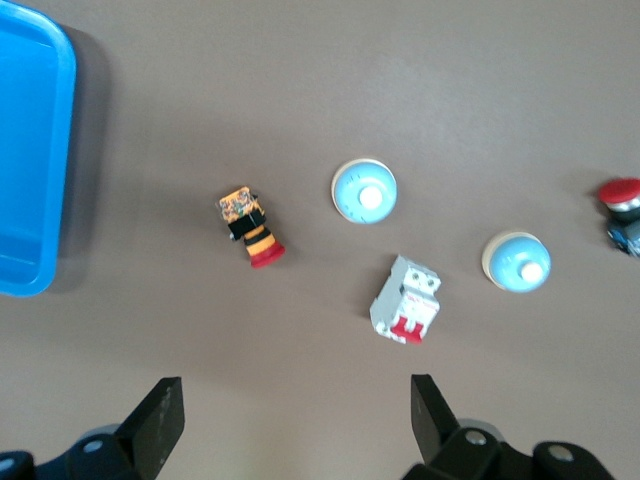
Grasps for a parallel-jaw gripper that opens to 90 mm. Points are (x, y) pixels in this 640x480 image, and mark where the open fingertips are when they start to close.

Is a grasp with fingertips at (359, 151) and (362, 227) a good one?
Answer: Yes

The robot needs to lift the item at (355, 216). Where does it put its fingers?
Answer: [[330, 215], [397, 164]]

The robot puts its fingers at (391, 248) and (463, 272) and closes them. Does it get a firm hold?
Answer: No

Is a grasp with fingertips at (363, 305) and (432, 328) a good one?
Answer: Yes

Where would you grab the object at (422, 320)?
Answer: [[375, 285], [444, 309]]

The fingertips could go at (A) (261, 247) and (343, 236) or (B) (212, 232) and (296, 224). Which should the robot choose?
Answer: B

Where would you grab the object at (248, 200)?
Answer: [[225, 238], [276, 210]]

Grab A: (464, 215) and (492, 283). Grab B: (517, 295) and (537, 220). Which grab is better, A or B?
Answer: B

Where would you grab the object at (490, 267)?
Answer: [[488, 289], [540, 227]]

